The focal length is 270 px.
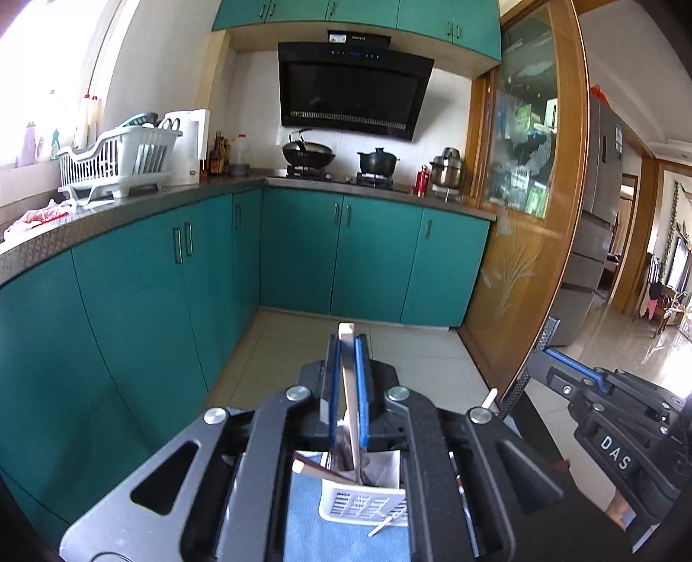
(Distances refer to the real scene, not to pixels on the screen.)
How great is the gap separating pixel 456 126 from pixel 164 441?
2320 millimetres

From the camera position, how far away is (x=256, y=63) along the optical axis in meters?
1.401

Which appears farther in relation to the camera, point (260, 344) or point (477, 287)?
point (477, 287)

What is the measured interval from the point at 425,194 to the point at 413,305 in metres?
0.750

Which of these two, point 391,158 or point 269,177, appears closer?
point 269,177

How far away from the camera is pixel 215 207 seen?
807 millimetres

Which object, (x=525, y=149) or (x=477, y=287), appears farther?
(x=477, y=287)

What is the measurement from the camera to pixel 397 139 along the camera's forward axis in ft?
5.396

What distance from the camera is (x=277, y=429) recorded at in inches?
2.41

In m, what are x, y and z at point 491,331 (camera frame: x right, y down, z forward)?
(0.780, 0.310, 1.249)

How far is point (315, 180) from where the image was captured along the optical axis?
1.287m

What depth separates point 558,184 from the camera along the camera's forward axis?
80.6cm

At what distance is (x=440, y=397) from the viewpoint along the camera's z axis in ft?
3.552

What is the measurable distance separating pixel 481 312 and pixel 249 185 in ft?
4.591

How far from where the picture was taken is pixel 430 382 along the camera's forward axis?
3.840 feet

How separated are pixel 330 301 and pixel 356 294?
0.507 ft

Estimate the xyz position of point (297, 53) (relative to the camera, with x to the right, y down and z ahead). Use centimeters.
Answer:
(-27.5, -124.9, 110.5)

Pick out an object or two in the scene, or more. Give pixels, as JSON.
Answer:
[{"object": "white dish rack", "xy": [117, 164]}, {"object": "blue cloth", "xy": [312, 528]}, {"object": "wooden glass door", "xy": [532, 216]}, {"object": "white slotted utensil basket", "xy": [363, 504]}, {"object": "white chopstick", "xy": [348, 389]}]
